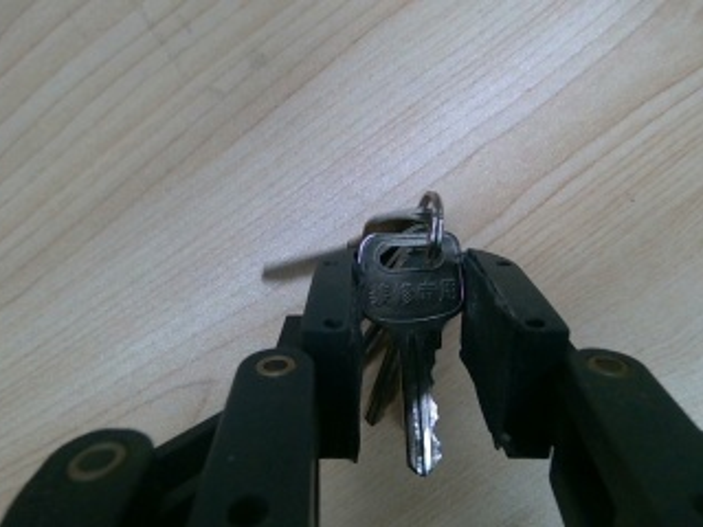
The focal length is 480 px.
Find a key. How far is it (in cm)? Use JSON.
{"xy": [409, 293], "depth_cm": 10.6}
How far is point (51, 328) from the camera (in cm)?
14.0
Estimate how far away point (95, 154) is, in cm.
14.3
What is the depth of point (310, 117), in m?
0.141
